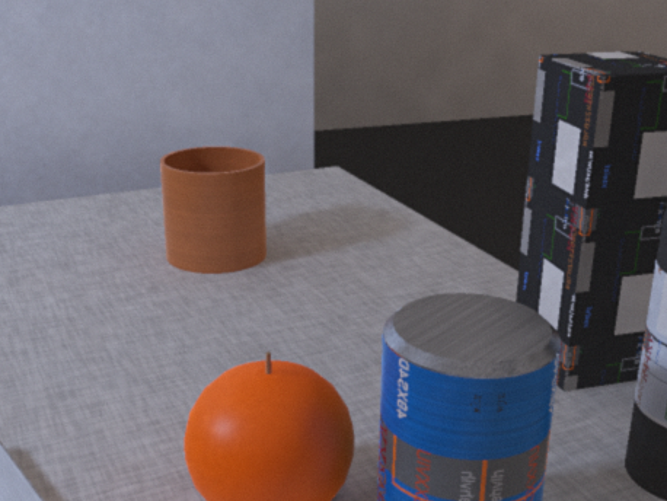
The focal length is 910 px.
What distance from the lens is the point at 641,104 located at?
48.8 centimetres

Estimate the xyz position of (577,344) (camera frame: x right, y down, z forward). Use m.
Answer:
(0.145, 0.056, 0.533)

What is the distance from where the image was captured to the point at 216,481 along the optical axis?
1.294 ft

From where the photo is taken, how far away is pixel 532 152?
0.56 meters

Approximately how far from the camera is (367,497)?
0.45 meters

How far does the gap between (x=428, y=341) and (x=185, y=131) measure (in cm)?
69.6

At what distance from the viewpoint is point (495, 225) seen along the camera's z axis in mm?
2815

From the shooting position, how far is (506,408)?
351 millimetres

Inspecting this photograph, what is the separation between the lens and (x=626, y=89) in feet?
1.58

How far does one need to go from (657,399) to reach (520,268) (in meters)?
0.17

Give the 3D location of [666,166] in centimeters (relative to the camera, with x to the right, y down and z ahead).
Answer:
(18.7, -4.7, 50.7)

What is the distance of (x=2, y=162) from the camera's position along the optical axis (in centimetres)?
93.5

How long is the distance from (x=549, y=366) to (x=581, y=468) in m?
0.14

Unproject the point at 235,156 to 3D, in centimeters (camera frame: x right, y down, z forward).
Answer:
(-8.1, -7.7, 75.6)

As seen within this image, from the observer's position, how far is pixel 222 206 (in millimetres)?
694
